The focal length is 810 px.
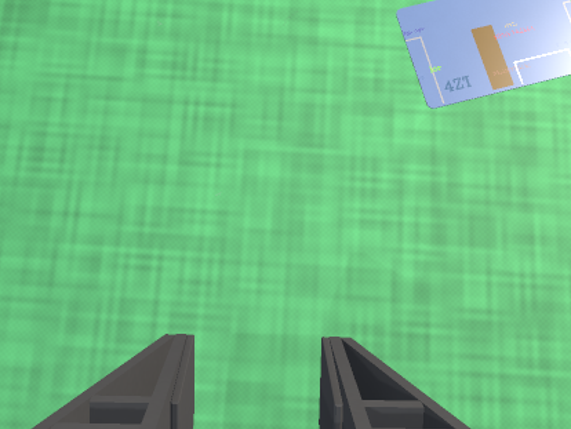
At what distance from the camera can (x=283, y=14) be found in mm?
394

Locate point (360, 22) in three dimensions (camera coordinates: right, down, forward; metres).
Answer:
(0.037, -0.094, 0.395)

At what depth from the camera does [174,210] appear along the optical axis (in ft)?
1.210

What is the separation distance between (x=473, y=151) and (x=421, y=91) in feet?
0.123

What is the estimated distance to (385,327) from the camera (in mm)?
360

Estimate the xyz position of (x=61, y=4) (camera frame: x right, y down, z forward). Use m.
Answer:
(-0.110, -0.103, 0.391)

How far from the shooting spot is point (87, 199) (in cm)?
36.9

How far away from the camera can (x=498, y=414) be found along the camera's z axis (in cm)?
35.4

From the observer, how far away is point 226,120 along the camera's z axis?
0.380m

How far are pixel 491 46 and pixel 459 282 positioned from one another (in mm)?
117

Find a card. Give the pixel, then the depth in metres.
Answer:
(494,40), 0.394 metres

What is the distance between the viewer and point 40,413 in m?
0.346

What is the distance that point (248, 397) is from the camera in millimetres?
351
